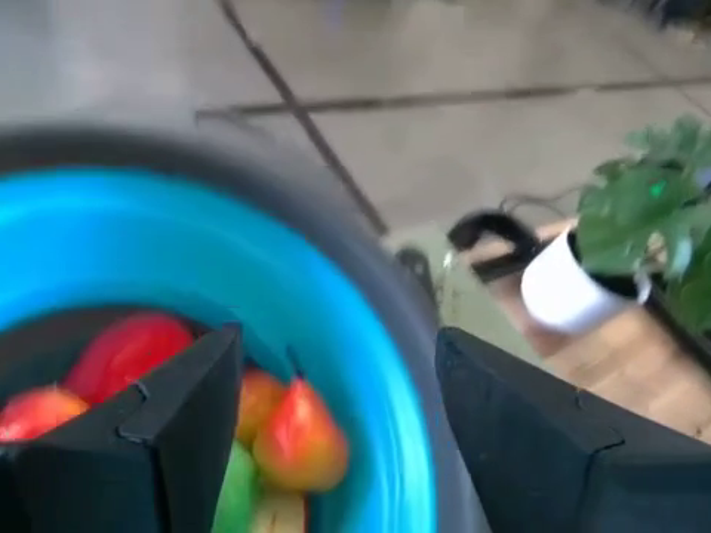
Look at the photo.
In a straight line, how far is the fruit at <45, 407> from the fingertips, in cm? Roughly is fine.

10 cm

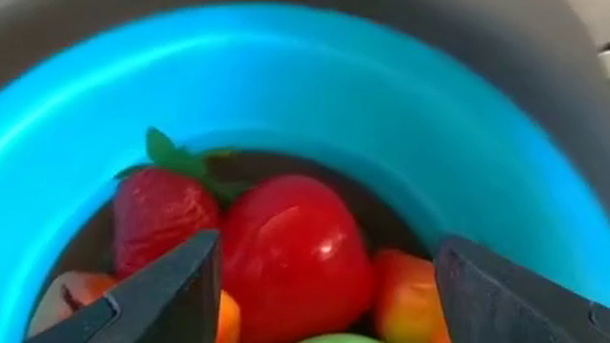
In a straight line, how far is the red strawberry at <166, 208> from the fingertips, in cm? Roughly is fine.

6 cm

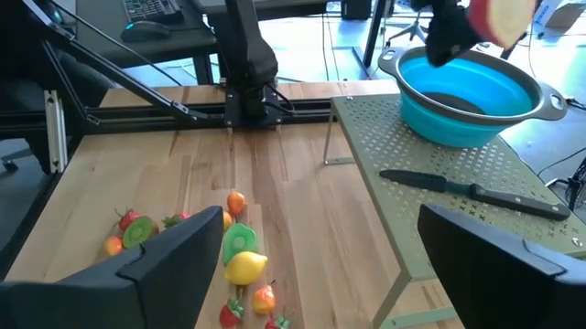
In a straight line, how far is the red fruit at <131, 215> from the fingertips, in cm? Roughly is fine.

44 cm

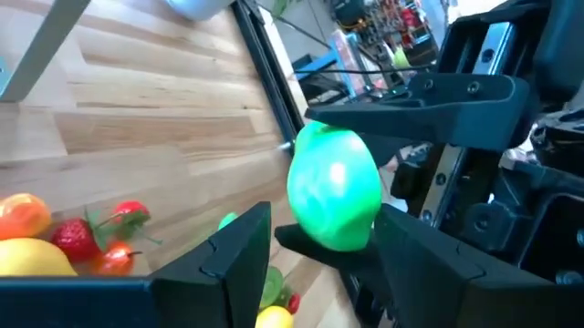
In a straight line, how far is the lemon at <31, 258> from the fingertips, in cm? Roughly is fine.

18 cm

